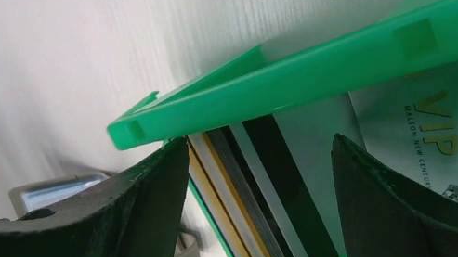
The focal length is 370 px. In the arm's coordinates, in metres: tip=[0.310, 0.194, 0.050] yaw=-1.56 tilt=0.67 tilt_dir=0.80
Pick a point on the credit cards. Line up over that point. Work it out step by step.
Credit cards: at (280, 188)
Going straight down, the gripper lands at: (261, 143)
Offset right in the picture ≈ 0.010 m
Offset up in the picture ≈ -0.018 m
Picture right, in the arm's axes = (cos(yaw), sin(yaw)) = (cos(-1.56), sin(-1.56)) = (0.011, -1.000)
Picture up, in the arm's axes = (-sin(yaw), cos(yaw)) = (1.000, 0.011)
Move = offset right · picture right + offset up · picture up = 0.010 · (0.011, -1.000) + (-0.018) · (1.000, 0.011) = (-0.018, -0.010) m
New position = tip + move = (0.310, 0.194) + (-0.018, -0.010) = (0.292, 0.184) m
Distance to move = √((-0.018)² + (-0.010)²) = 0.021 m
Already lined up (within 0.02 m)? 0.021 ≥ 0.02, so no
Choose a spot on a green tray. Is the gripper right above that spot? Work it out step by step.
Green tray: at (345, 67)
Going straight down, the gripper lands at: (261, 143)
Offset right in the picture ≈ 0.044 m
Offset up in the picture ≈ 0.054 m
Picture right, in the arm's axes = (cos(yaw), sin(yaw)) = (cos(-1.56), sin(-1.56)) = (0.011, -1.000)
Picture up, in the arm's axes = (-sin(yaw), cos(yaw)) = (1.000, 0.011)
Move = offset right · picture right + offset up · picture up = 0.044 · (0.011, -1.000) + 0.054 · (1.000, 0.011) = (0.054, -0.043) m
New position = tip + move = (0.310, 0.194) + (0.054, -0.043) = (0.364, 0.151) m
Distance to move = √(0.054² + (-0.043)²) = 0.069 m
Lined up (within 0.02 m)? 0.069 ≥ 0.02, so no
